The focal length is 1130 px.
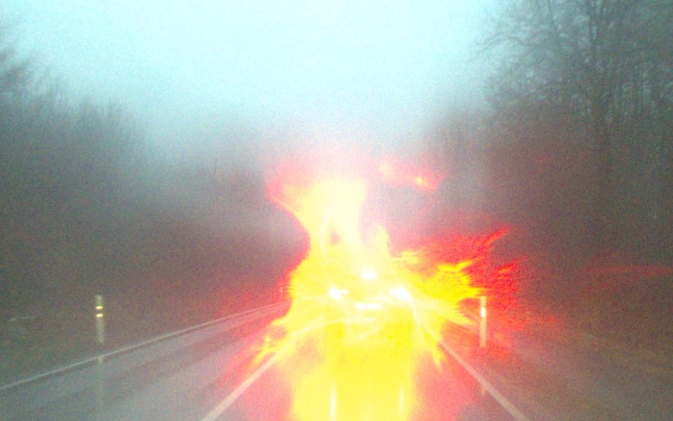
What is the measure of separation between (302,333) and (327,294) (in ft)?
2.72

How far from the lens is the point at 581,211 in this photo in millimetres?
43559

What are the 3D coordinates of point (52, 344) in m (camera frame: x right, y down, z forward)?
(-6.03, 2.72, 24.25)

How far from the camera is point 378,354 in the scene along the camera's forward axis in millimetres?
21153

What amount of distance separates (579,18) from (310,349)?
10130 millimetres

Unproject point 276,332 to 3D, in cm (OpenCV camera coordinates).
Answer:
(-112, 218, 2110)

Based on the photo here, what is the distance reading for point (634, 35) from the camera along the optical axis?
80.7 feet

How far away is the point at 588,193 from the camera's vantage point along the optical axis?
4369cm

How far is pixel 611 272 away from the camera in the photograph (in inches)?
1573

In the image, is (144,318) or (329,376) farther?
(144,318)

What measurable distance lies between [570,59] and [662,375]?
7.21m

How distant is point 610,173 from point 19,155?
72.9 ft

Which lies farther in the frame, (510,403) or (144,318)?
(144,318)

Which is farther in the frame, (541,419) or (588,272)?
(588,272)

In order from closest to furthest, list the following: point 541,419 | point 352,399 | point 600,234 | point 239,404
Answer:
point 541,419, point 239,404, point 352,399, point 600,234

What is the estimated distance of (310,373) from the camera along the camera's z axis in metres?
21.1

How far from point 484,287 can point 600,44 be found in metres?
5.50

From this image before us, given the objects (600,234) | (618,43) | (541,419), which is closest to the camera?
(541,419)

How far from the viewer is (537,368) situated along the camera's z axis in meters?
18.0

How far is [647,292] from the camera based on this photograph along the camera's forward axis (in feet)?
125

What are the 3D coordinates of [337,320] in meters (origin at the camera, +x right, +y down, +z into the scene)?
(0.03, 1.98, 21.20)

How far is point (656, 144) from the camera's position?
36.6 meters

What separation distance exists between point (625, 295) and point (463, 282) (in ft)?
54.8
